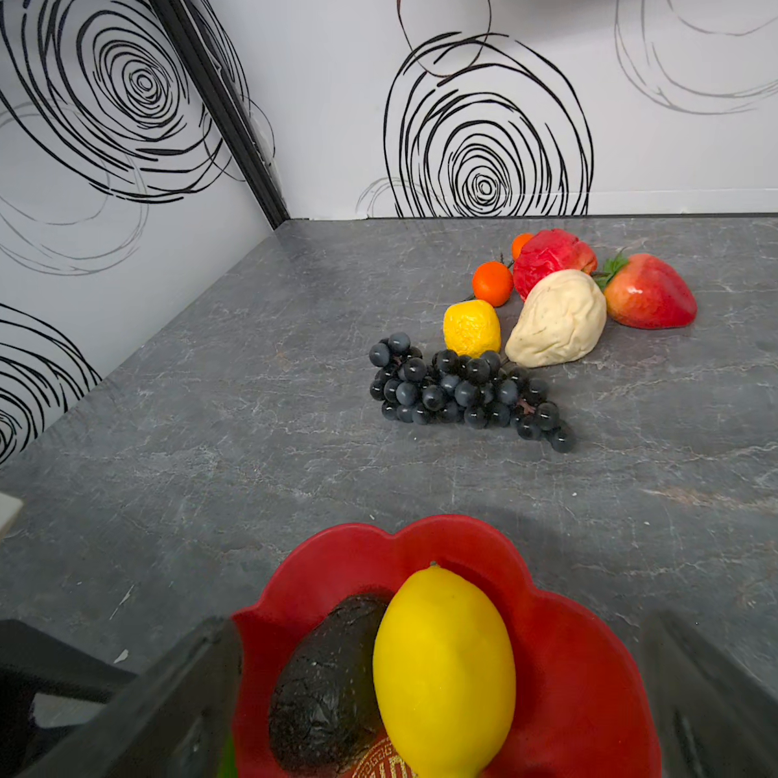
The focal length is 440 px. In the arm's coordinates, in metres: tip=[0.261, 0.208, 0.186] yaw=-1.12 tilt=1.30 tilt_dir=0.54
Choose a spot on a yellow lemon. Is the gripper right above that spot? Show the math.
Yellow lemon: pixel (445, 673)
Going straight down, the gripper lands at: (541, 776)
Error right in the image ≈ -0.030 m
Error up in the image ≈ 0.026 m
Image right, in the arm's axes = (cos(yaw), sin(yaw)) = (cos(-1.12), sin(-1.12)) = (0.436, -0.900)
Image up, in the arm's axes = (-sin(yaw), cos(yaw)) = (0.900, 0.436)
Move = error right × image right + error up × image up = -0.030 × (0.436, -0.900) + 0.026 × (0.900, 0.436) = (0.010, 0.038) m
New position = tip + move = (0.261, 0.208) + (0.010, 0.038) = (0.271, 0.246) m
Distance to move = √(0.010² + 0.038²) = 0.039 m
Lined up (within 0.02 m)? 0.039 ≥ 0.02, so no
